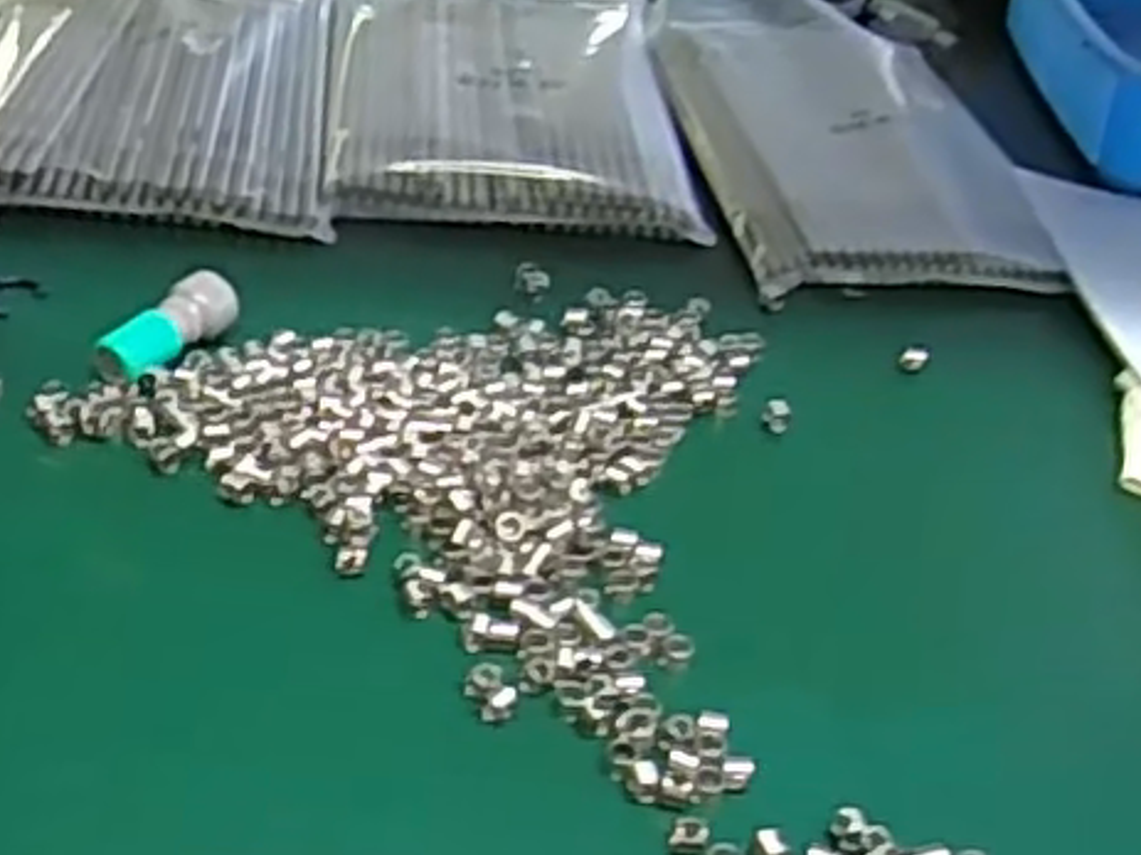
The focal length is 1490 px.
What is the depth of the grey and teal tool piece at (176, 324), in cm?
58.1
